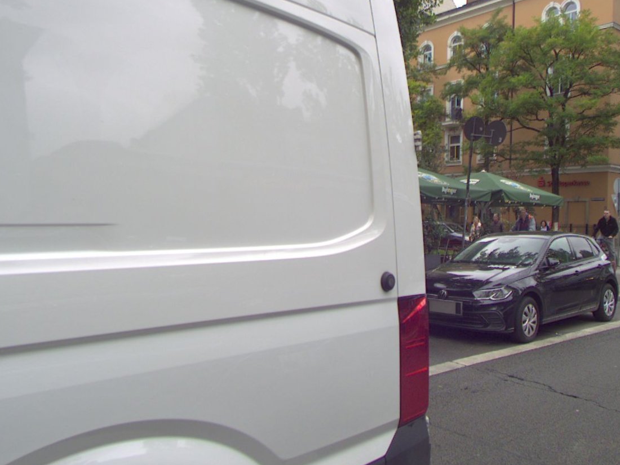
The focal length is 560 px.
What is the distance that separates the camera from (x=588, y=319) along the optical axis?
885 centimetres

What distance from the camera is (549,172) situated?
36.7 m

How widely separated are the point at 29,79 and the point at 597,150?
38.1 m

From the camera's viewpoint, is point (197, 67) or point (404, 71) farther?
point (404, 71)

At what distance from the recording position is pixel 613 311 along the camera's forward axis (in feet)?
29.3

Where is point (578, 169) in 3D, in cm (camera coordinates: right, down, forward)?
(1710, -385, 3502)

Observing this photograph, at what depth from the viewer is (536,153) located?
1219 inches

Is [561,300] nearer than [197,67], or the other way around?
[197,67]

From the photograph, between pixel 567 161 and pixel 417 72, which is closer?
pixel 417 72

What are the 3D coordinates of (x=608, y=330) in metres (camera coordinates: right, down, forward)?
(4.30, 1.36, 7.91)

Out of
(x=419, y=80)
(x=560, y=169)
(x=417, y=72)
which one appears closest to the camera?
(x=419, y=80)

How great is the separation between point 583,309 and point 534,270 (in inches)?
58.1

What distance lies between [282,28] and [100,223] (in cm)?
75

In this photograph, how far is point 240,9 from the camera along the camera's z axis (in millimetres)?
1277

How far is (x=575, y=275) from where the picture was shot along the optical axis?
7885mm

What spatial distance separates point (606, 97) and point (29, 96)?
3838cm

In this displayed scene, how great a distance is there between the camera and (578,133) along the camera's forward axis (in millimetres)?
35033

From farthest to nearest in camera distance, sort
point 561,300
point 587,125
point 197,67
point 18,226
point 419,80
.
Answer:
point 587,125 > point 561,300 > point 419,80 > point 197,67 > point 18,226

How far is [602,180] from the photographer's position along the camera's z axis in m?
33.8

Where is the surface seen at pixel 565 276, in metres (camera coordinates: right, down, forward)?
(3.61, 0.60, 7.78)

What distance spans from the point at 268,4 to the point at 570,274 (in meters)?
7.80

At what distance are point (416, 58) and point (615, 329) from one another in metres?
7.64

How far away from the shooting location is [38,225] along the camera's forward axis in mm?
1038
